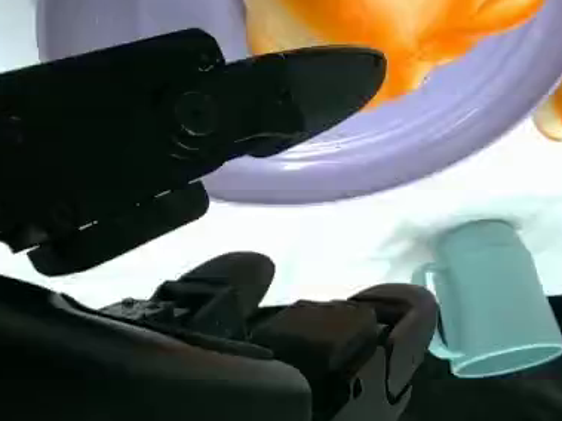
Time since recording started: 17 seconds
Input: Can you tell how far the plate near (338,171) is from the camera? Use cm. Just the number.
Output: 29.6
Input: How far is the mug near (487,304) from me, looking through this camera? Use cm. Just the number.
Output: 37.6
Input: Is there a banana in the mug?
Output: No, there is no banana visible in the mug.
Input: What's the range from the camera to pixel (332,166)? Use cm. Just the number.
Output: 29.5
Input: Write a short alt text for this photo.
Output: A black robot gripper above a white surface with orange and cream items on a purple dish and a light teal mug nearby.
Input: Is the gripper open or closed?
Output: Open
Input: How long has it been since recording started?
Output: 17 seconds
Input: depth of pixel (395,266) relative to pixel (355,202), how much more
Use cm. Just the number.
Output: 9.4
